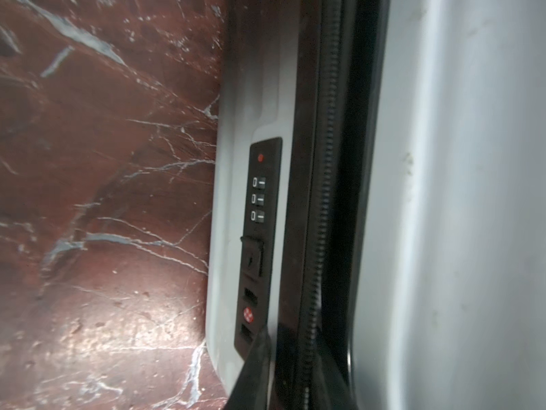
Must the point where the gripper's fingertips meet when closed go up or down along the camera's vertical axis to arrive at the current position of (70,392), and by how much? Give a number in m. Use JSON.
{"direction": "down", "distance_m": 0.051}

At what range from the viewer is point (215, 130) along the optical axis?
0.18 metres

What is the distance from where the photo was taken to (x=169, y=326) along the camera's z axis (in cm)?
16.8

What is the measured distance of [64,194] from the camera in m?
0.14

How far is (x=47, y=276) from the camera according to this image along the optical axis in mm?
133

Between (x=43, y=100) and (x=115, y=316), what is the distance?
12.0cm

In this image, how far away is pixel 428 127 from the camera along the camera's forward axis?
0.06 m

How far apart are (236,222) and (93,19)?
0.14 m

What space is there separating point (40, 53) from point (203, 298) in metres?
0.17

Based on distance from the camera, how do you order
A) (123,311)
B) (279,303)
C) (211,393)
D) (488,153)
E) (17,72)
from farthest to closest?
(211,393)
(123,311)
(17,72)
(279,303)
(488,153)

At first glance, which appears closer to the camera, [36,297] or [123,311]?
[36,297]

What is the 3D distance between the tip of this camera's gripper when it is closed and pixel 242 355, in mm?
27

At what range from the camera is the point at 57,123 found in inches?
5.18

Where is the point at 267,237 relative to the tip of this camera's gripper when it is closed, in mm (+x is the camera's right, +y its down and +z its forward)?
(-9, -38, -3)

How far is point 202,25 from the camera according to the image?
6.67 inches

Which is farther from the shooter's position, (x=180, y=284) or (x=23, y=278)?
(x=180, y=284)

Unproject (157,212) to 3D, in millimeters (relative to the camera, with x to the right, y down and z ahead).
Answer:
(-77, 5, 160)

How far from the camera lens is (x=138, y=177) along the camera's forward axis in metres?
0.15

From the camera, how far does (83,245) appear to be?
0.14 meters

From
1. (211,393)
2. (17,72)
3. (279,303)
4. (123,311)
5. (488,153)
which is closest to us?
(488,153)

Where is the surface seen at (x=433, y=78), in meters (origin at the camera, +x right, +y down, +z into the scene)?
(0.042, -0.031, 0.057)

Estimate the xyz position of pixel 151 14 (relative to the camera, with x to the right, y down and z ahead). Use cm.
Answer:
(-7.7, -11.4, 15.2)

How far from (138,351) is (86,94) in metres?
0.15

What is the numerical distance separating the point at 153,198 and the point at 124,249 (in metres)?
0.03

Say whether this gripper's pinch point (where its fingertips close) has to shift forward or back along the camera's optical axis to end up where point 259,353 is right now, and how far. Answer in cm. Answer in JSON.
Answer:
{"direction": "back", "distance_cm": 1.8}

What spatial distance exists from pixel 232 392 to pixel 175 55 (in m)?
0.18

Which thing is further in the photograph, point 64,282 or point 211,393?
point 211,393
